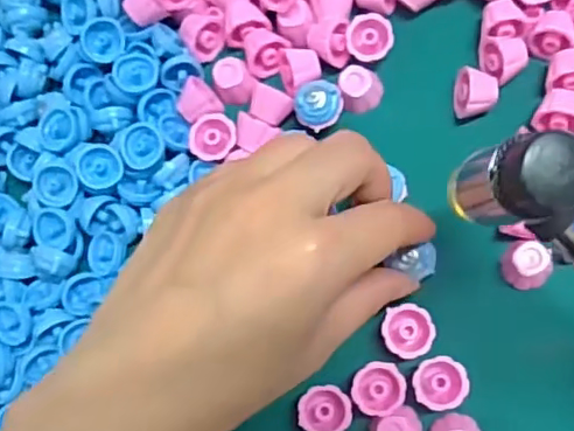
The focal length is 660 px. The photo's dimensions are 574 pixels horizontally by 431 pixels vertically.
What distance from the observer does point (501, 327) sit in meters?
0.269

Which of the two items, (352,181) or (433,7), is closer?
(352,181)

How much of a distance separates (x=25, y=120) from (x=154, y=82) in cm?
6.1

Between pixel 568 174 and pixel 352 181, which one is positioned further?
pixel 352 181

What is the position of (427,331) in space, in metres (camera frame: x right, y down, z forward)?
(0.056, 0.046, 0.261)

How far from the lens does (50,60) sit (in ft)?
1.029

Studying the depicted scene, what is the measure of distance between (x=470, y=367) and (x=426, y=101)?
116mm

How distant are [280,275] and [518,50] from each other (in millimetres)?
154

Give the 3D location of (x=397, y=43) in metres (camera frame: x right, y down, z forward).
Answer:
(0.050, -0.077, 0.297)

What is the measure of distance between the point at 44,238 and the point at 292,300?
14.9 centimetres

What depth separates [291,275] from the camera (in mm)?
190

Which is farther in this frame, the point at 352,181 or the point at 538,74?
the point at 538,74

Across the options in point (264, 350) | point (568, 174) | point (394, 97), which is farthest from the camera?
point (394, 97)

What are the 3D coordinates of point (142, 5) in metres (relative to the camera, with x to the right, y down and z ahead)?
(-0.063, -0.093, 0.299)

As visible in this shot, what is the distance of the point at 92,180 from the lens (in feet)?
0.968

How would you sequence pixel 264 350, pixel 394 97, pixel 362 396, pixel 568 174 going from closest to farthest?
pixel 568 174 < pixel 264 350 < pixel 362 396 < pixel 394 97

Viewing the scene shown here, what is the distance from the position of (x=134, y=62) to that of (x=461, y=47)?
0.145 m

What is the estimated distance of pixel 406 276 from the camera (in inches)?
9.76

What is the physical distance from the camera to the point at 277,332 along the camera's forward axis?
7.67 inches

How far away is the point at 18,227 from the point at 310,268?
163mm

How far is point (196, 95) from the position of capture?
0.294 metres

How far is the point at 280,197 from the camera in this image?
19.6 cm

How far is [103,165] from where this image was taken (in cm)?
29.6
